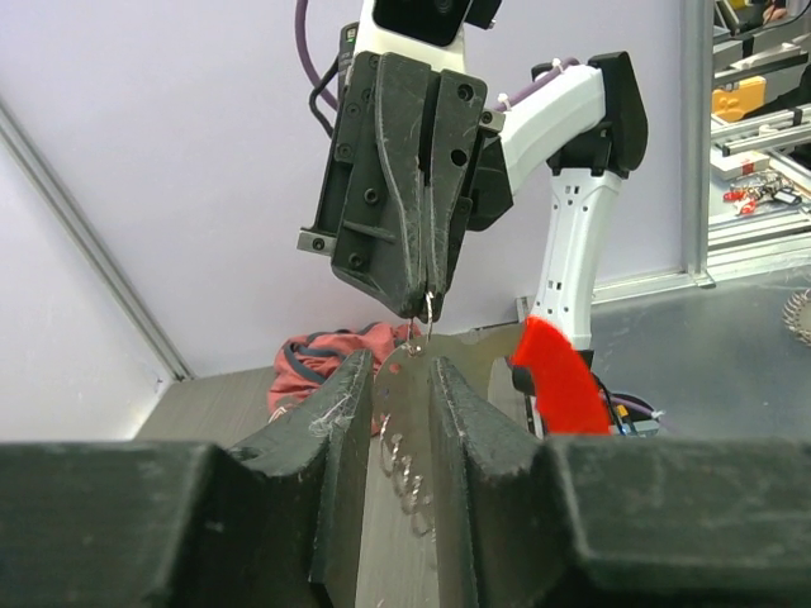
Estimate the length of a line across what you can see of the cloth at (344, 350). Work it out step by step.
Actual size ≈ 22.7 cm
Edge pixels: (273, 383), (395, 327)
Size in pixels = √((395 - 273)² + (383 - 327)²) = 134 px
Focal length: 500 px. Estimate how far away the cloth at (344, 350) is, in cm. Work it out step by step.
Distance = focal length × actual size / size in pixels = 500 × 22.7 / 134 = 84.7 cm
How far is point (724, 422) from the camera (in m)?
0.575
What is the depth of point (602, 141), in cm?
48.7
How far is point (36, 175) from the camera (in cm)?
81.8
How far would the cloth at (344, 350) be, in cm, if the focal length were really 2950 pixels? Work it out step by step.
Distance = focal length × actual size / size in pixels = 2950 × 22.7 / 134 = 499.7 cm
